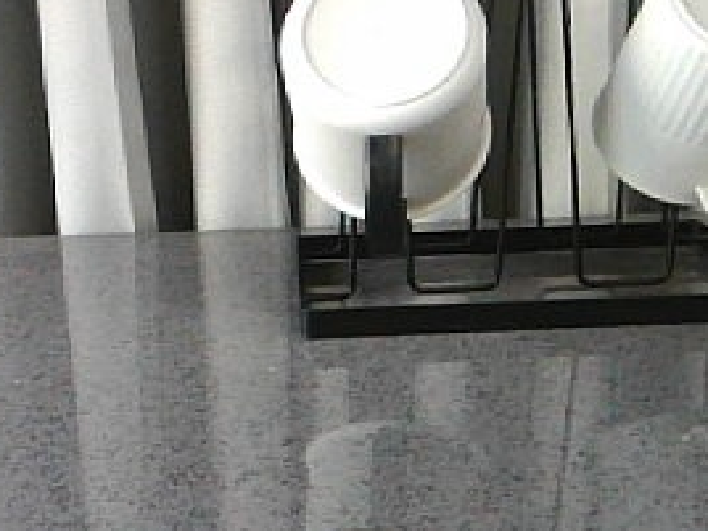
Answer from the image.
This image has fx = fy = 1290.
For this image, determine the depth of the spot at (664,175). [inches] The depth is 23 in.
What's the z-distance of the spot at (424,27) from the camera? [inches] I'd say 21 in.
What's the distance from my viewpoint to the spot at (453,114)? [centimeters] Close to 54 cm.
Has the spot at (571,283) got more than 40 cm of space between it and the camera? yes
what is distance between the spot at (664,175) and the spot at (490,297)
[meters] 0.11 m or so.
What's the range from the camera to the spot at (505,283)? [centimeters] Looks like 66 cm.
